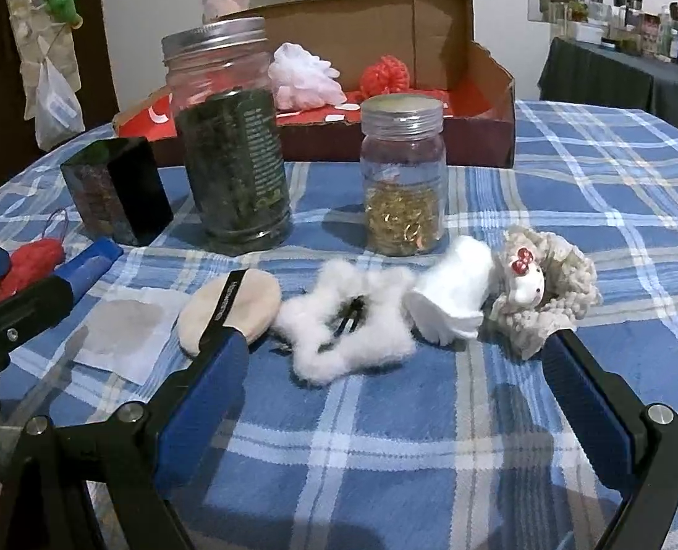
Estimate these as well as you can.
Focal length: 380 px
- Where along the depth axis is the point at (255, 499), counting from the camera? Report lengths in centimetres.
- 10.8 cm
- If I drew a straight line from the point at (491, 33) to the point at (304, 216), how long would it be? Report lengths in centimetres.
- 122.2 cm
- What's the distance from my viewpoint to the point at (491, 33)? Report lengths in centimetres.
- 102.5 cm
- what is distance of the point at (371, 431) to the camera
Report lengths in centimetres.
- 12.4 cm
